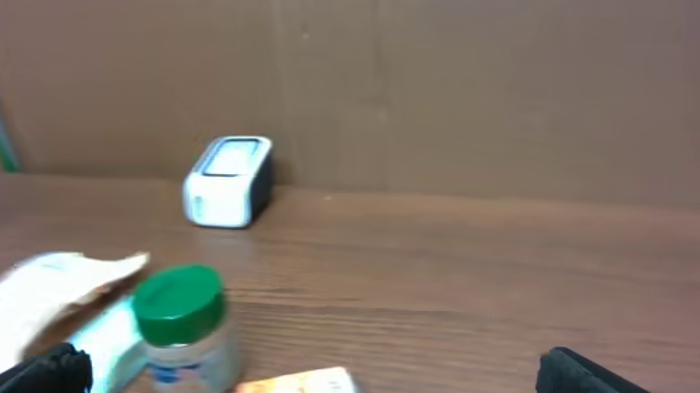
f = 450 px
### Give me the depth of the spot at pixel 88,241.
22.7 in

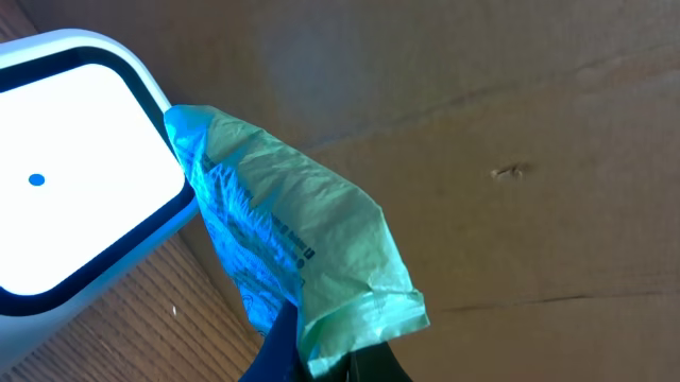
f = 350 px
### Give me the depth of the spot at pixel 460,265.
8.5 in

